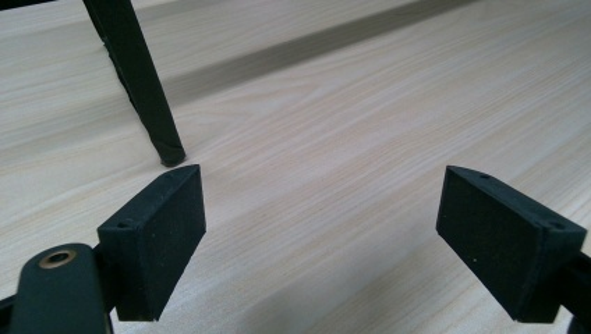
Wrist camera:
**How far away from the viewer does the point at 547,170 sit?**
roughly 215 mm

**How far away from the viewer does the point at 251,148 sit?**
roughly 237 mm

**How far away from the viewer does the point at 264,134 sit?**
roughly 249 mm

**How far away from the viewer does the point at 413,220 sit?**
roughly 188 mm

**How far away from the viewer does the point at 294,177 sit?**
roughly 215 mm

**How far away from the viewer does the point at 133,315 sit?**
roughly 71 mm

